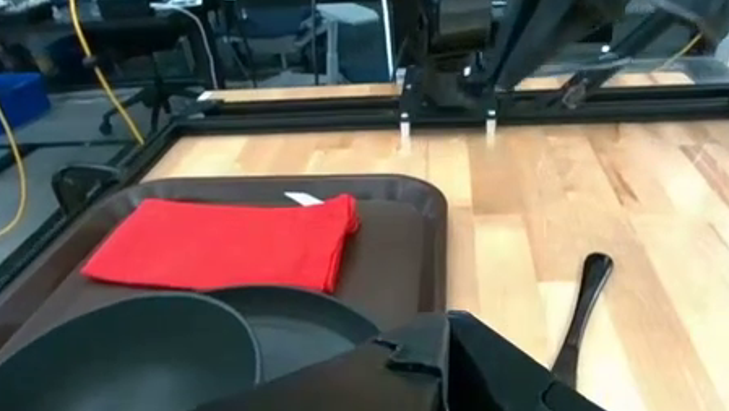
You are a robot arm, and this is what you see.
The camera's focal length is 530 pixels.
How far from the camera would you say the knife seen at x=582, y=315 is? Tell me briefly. It's about 36.9 centimeters away.
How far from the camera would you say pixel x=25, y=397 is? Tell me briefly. It's about 27.0 centimeters away.
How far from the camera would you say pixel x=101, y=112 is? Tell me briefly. It's about 328.0 centimeters away.
